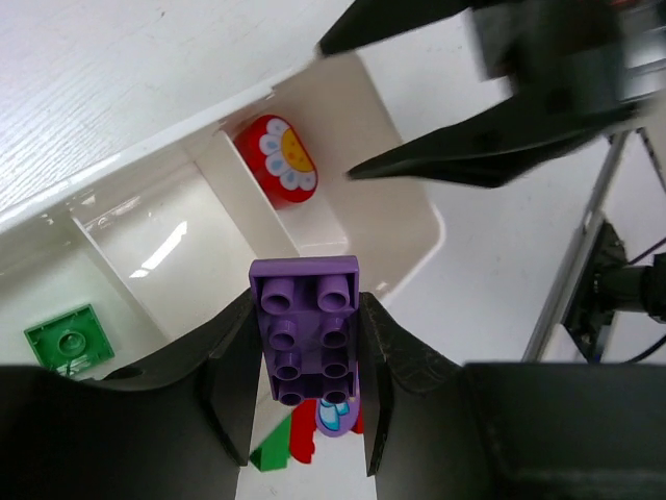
In a camera frame with z pointing forward, is the z-offset from the green square brick near (70, 344) to the purple studded brick near (306, 297) negative or positive? negative
Scanning this image left to right, as in English, would you reach the green square brick near (70, 344) before or after the centre? before
Which side should I shove the green square brick near (70, 344) from, left or right, so it slides out of the frame across the more distant side edge? left
If the rule is 'grab the purple studded brick near (306, 297) unless it is farther from the camera than the green square brick near (70, 344)', should the purple studded brick near (306, 297) be grabbed? yes
